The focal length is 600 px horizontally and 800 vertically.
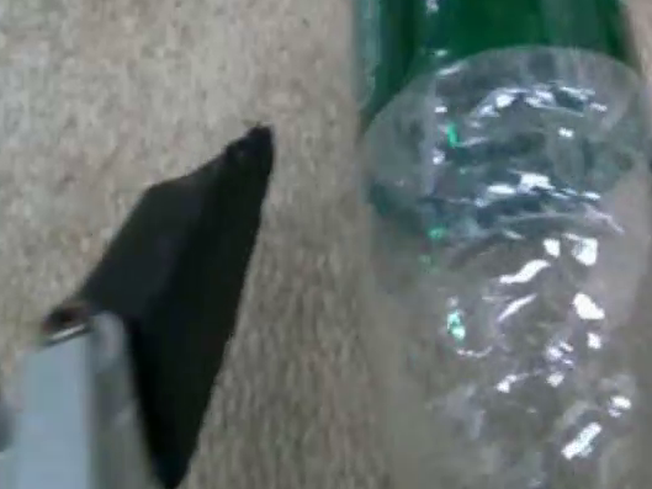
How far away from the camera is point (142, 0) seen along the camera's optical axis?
0.606ft

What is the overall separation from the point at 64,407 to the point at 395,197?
0.06 metres

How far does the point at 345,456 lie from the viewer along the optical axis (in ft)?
0.45

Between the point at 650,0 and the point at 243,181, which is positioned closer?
the point at 243,181

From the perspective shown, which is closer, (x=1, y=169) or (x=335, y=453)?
(x=335, y=453)

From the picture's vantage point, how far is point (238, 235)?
11.4cm

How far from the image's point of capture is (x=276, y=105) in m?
0.17

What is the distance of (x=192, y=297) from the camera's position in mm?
96

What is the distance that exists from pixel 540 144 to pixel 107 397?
0.07m

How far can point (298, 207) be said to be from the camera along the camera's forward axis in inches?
6.19

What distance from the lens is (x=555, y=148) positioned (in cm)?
10.0

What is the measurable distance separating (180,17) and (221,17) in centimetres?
1.2

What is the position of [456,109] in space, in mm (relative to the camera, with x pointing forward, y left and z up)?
(105, -24, 18)

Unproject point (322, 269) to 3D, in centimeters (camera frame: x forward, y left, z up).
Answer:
(15.1, 0.0, -0.4)

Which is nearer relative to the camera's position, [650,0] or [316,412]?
[316,412]

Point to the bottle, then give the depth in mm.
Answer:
(498, 129), 102 mm

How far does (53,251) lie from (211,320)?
0.238ft

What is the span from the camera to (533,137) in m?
0.10
